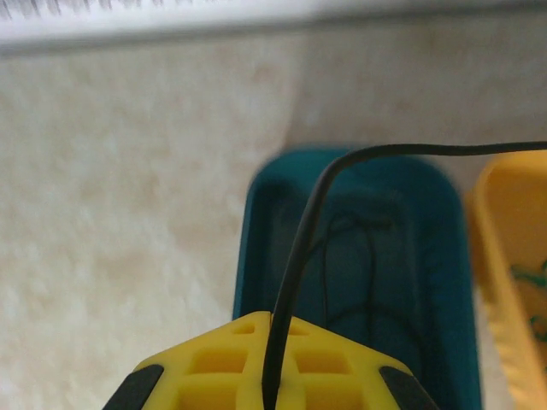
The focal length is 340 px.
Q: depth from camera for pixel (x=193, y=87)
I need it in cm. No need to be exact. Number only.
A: 38
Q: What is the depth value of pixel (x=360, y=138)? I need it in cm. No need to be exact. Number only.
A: 34
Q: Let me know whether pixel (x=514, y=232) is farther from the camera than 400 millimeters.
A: no
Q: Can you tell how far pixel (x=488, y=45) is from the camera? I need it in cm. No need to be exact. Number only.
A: 37
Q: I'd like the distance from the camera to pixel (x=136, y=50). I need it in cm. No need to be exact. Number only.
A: 40
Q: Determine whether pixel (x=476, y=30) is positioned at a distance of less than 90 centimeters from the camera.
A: yes
